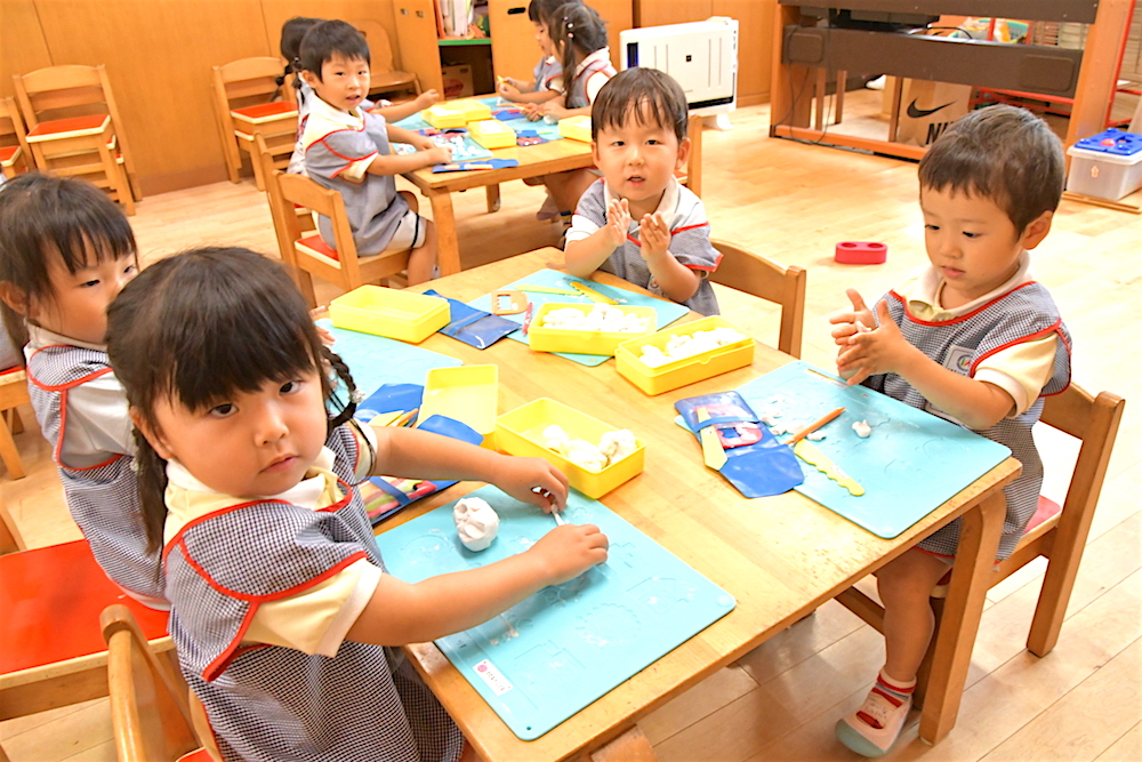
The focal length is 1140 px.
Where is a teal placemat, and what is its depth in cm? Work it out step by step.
Position in the image: (562, 617)
Endpoints: (391, 572), (716, 620)
Span in the image = sqrt((716 - 391)^2 + (620 - 572)^2) = 329 px
Actual span ≈ 31.4 cm
Depth = focal length * actual span / span in the image = 1140 * 31.4 / 329 = 108.8 cm
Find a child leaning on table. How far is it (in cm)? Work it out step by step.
Position in the image: (362, 151)
Endpoints: (314, 25), (412, 281)
Span in the image = sqrt((412 - 314)^2 + (281 - 25)^2) = 274 px
Actual span ≈ 62.0 cm
Depth = focal length * actual span / span in the image = 1140 * 62.0 / 274 = 258.0 cm
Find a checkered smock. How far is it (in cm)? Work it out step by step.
Position in the image: (965, 358)
Endpoints: (983, 305), (1002, 556)
Span in the image = sqrt((1002 - 983)^2 + (556 - 305)^2) = 252 px
Actual span ≈ 31.3 cm
Depth = focal length * actual span / span in the image = 1140 * 31.3 / 252 = 141.6 cm
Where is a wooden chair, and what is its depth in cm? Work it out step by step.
Position in the image: (1050, 516)
Endpoints: (933, 642), (1125, 402)
Span in the image = sqrt((1125 - 933)^2 + (642 - 402)^2) = 307 px
Actual span ≈ 41.7 cm
Depth = focal length * actual span / span in the image = 1140 * 41.7 / 307 = 154.8 cm
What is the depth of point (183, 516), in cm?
105.7
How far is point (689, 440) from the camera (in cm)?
132.3
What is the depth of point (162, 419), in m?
1.046
